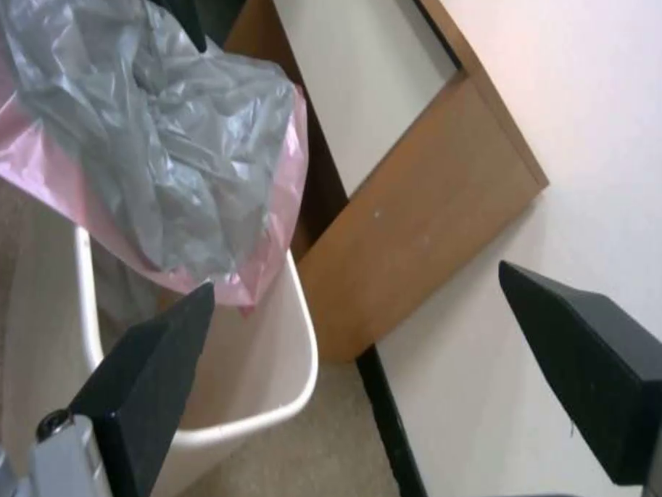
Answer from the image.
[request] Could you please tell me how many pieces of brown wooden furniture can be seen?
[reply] There is one piece of brown wooden furniture.
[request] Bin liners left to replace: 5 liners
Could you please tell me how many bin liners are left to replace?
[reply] There are 5 liners left to replace.
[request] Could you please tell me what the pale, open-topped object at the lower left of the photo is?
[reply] It appears to be a white plastic bin.
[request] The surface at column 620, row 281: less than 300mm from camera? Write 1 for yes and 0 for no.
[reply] 0
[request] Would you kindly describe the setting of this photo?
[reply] Indoors, beside a pale wall
